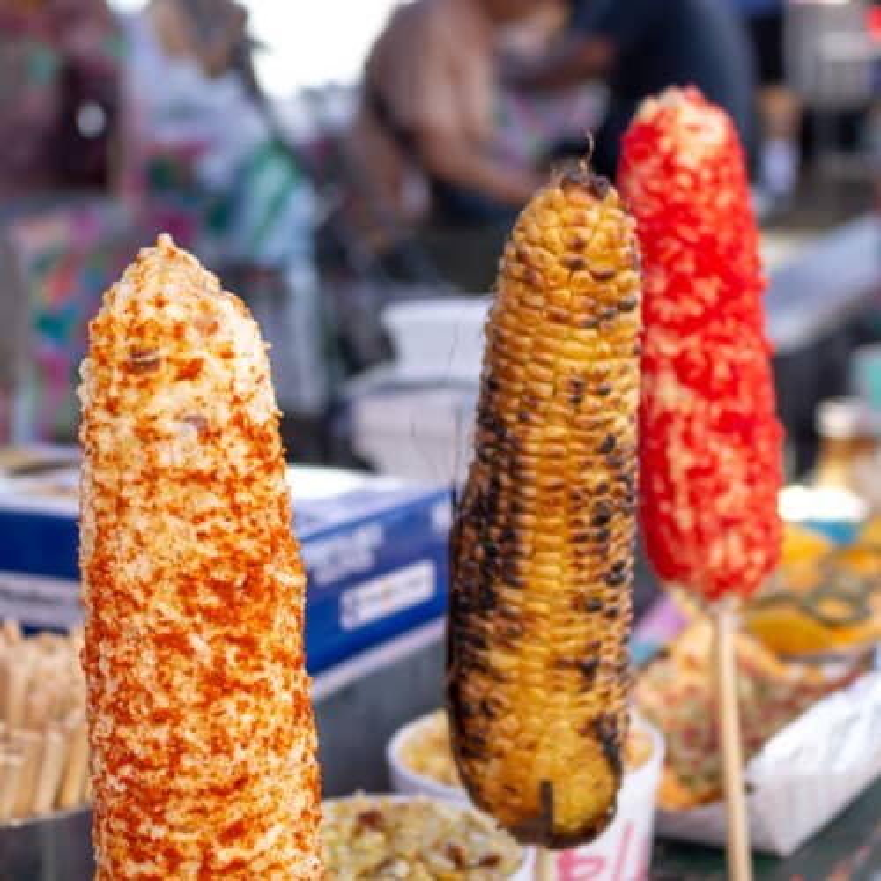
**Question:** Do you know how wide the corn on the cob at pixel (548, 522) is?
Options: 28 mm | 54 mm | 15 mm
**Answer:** 54 mm

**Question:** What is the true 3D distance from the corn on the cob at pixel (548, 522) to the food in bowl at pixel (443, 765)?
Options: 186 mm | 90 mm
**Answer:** 186 mm

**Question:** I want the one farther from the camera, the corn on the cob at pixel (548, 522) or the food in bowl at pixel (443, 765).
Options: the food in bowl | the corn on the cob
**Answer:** the food in bowl

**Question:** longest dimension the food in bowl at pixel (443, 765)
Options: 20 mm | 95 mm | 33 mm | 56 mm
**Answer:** 95 mm

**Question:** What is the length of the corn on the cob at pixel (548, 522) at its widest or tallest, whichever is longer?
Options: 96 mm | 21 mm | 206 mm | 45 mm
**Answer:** 206 mm

